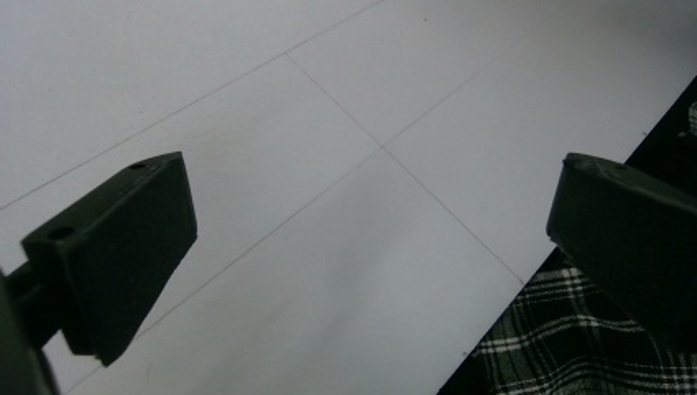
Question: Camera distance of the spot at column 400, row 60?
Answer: 23.8 cm.

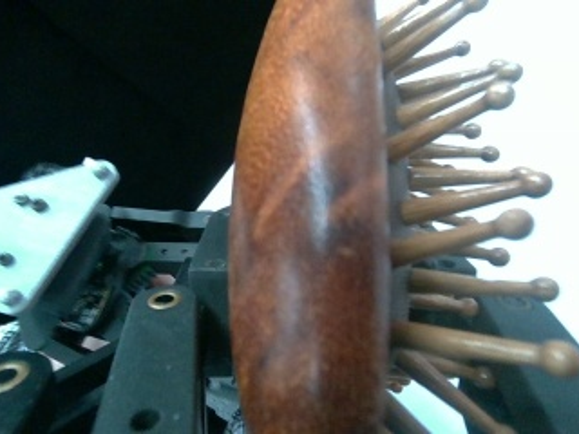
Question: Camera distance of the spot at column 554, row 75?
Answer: 27.2 cm.

